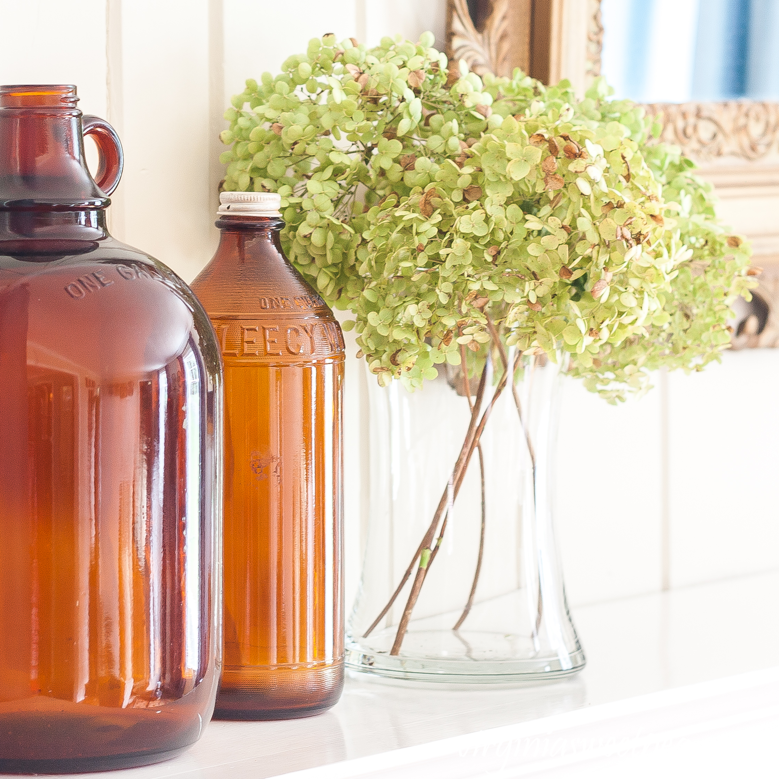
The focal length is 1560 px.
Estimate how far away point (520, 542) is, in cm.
81.0
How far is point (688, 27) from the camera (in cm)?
101.5
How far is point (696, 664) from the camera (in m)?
0.843
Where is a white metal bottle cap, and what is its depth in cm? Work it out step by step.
Location: (250, 204)
Edge pixels: (219, 201), (280, 205)
Size in pixels = sqrt((280 - 219)^2 + (205 - 201)^2) = 61 px
Real size ≈ 2.9 cm
Distance = focal length * real size / size in pixels = 1560 * 2.9 / 61 = 74.2 cm
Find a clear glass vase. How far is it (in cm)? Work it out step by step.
Location: (470, 532)
Edge pixels: (458, 681), (488, 361)
Size in pixels = sqrt((488 - 458)^2 + (681 - 361)^2) = 321 px
Real size ≈ 16.7 cm
Distance = focal length * real size / size in pixels = 1560 * 16.7 / 321 = 81.2 cm
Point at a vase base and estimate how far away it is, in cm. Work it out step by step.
Location: (460, 658)
Edge pixels: (346, 654), (584, 663)
Size in pixels = sqrt((584 - 346)^2 + (663 - 654)^2) = 238 px
Real size ≈ 12.2 cm
Distance = focal length * real size / size in pixels = 1560 * 12.2 / 238 = 80.0 cm
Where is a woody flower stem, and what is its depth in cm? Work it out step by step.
Location: (438, 512)
Edge pixels: (390, 652), (504, 371)
Size in pixels = sqrt((504 - 390)^2 + (652 - 371)^2) = 303 px
Real size ≈ 15.5 cm
Distance = focal length * real size / size in pixels = 1560 * 15.5 / 303 = 79.8 cm
